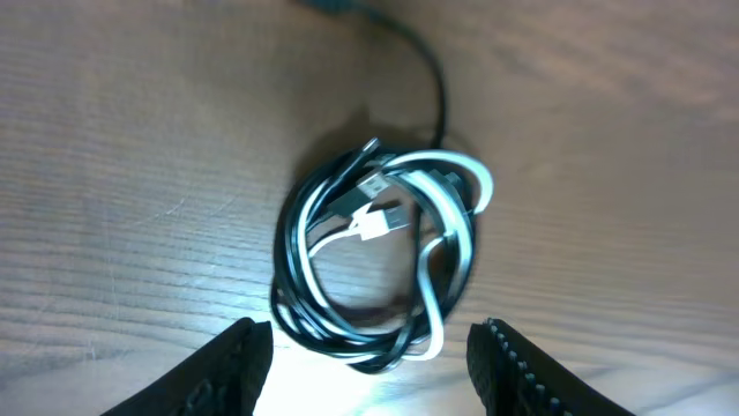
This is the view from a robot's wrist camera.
[request] Let me know whether the spot at pixel (x=671, y=319) is farther from the camera than 520 millimeters.
[reply] No.
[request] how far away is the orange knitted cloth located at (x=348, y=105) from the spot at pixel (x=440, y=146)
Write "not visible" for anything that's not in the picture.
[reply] not visible
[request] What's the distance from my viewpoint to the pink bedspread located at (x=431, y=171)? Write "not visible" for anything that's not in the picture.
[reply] not visible
[request] Locate the table and estimate the distance from the camera (mm). Write "not visible" for anything that's not in the picture.
[reply] (x=127, y=150), 190 millimeters
